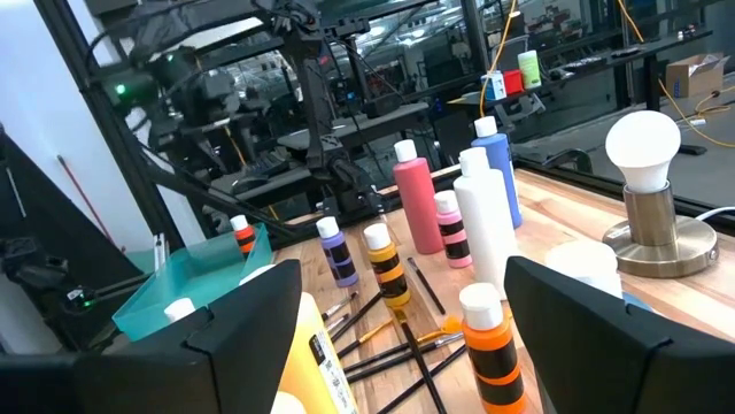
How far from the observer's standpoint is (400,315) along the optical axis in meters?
0.426

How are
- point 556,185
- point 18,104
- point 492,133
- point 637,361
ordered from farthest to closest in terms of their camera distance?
point 18,104, point 556,185, point 492,133, point 637,361

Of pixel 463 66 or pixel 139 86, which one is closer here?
pixel 139 86

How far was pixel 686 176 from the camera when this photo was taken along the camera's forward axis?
232.4cm

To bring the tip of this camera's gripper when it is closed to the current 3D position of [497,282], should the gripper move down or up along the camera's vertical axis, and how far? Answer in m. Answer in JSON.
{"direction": "down", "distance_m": 0.061}

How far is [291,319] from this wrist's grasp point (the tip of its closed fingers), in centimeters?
3.7

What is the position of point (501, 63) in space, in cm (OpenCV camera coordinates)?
(80.6, -92.7, 238.3)

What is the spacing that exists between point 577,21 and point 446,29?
114.1cm

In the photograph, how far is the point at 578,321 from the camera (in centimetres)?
7.4

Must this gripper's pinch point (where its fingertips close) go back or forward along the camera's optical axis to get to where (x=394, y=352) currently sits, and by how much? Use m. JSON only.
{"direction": "forward", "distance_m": 0.263}

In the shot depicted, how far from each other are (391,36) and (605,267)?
3450 millimetres

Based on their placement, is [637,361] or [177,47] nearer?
[637,361]

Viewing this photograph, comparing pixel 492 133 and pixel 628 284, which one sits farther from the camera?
pixel 492 133

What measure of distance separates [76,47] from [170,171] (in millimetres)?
241

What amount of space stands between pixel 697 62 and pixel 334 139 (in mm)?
3848

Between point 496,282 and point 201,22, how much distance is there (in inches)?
22.99

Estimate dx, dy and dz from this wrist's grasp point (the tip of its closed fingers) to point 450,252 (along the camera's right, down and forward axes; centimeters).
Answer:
(8.7, 3.9, 37.5)

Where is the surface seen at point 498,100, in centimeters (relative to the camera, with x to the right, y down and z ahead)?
(76.0, -66.4, 229.5)

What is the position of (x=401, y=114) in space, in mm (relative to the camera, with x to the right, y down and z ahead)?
(82, -304, 1212)

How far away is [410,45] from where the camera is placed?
3.268 m

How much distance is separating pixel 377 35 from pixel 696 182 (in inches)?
100.97

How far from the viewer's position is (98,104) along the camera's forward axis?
0.619 metres

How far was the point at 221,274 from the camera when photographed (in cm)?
71.7

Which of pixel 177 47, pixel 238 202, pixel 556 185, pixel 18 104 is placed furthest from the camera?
pixel 18 104

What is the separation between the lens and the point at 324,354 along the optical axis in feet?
0.780

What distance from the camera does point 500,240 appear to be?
375mm

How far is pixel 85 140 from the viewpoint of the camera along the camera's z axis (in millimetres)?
2998
